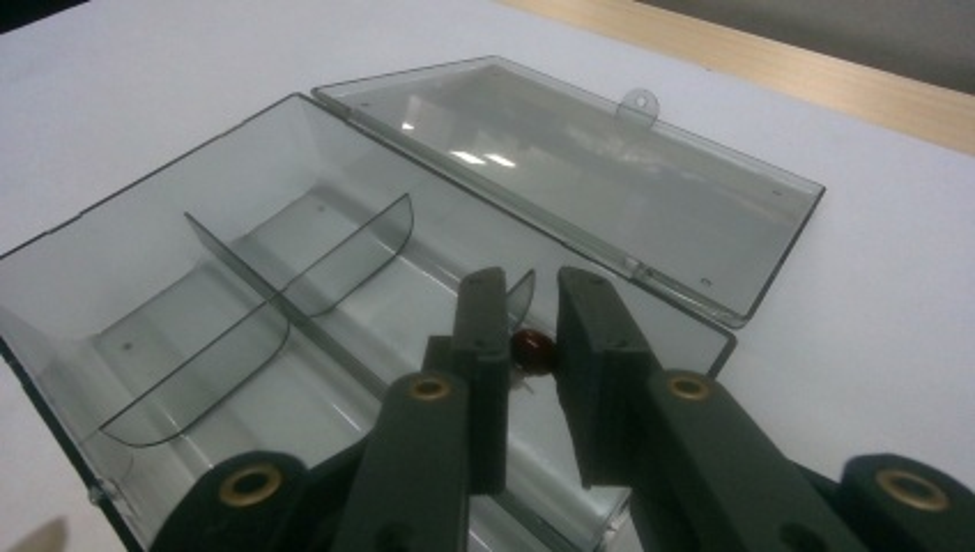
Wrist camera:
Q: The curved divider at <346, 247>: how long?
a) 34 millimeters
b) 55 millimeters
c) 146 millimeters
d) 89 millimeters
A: b) 55 millimeters
